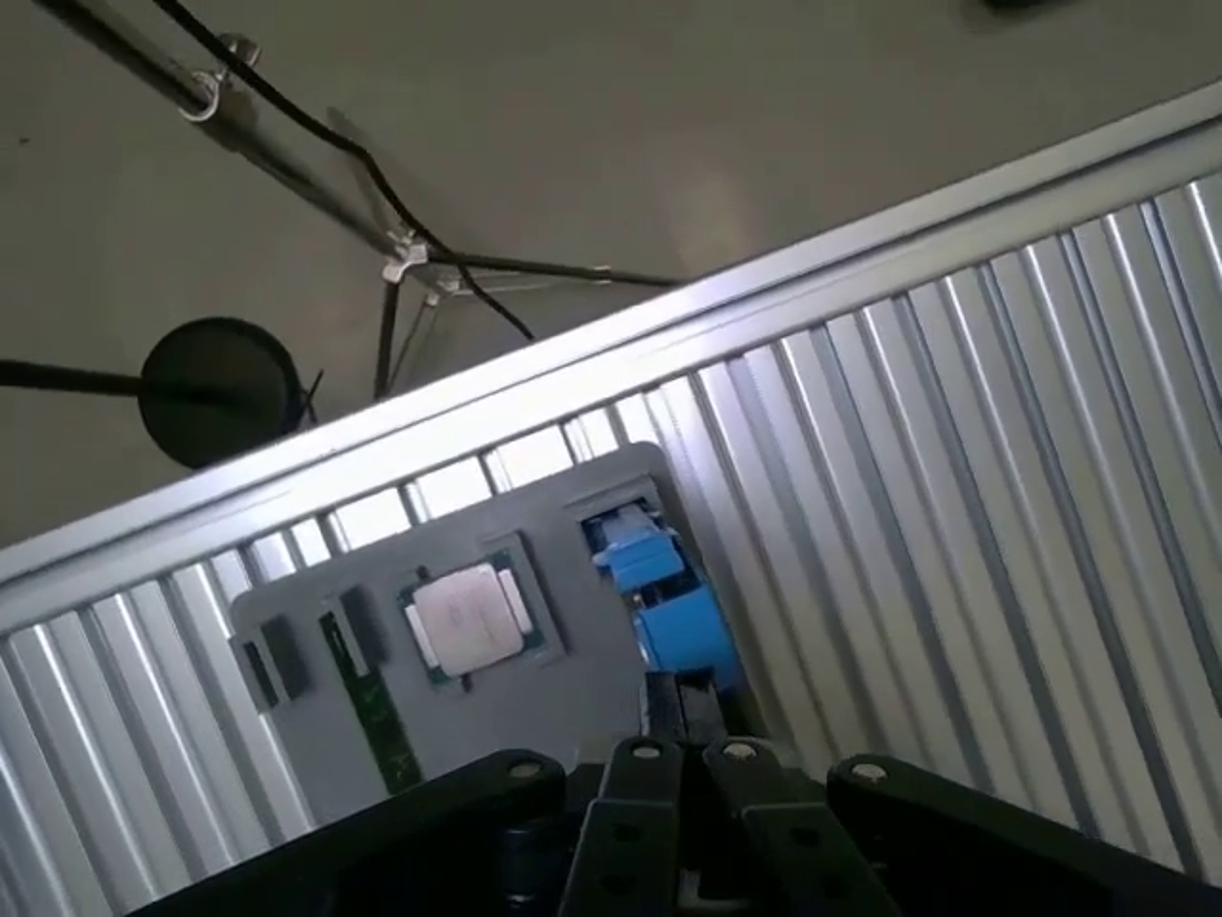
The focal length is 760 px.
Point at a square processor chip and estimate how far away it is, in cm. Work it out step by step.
Position in the image: (463, 616)
Edge pixels: (417, 641), (522, 597)
Apparent span = sqrt((522 - 417)^2 + (641 - 597)^2) = 114 px
Physical span ≈ 5.0 cm
Distance from the camera = focal length * physical span / apparent span = 760 * 5.0 / 114 = 33.3 cm
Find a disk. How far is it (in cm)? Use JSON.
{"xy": [669, 612], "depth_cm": 18.6}
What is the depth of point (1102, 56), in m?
1.14
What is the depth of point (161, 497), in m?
0.34
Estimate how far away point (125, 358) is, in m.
1.12
